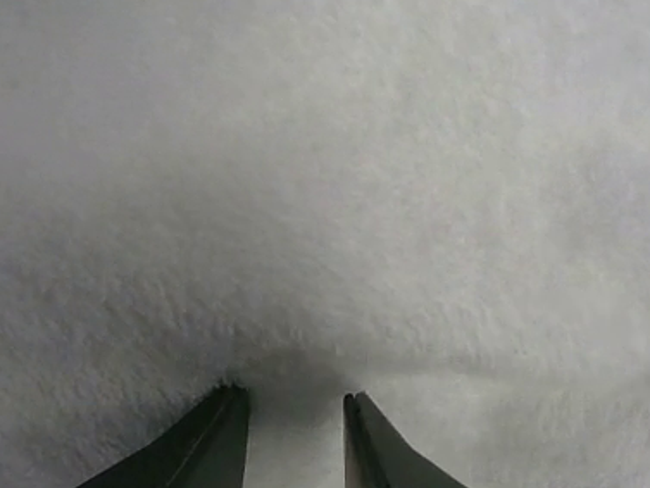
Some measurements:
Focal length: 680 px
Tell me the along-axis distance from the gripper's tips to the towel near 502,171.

4.8 cm

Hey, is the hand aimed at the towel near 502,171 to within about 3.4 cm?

nope

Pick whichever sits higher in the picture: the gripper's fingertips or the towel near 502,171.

the towel near 502,171

